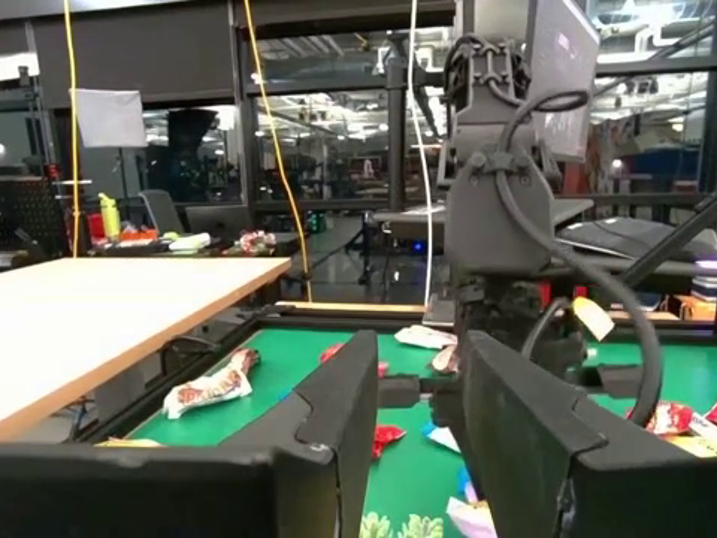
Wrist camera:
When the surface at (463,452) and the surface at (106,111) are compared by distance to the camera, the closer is the surface at (463,452).
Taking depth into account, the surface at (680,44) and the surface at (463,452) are 371 centimeters apart.
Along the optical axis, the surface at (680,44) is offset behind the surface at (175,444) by 257 centimeters.
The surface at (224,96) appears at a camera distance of 336 centimeters.
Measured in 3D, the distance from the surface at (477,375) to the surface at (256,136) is 359 centimeters.
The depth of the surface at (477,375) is 9 centimeters.
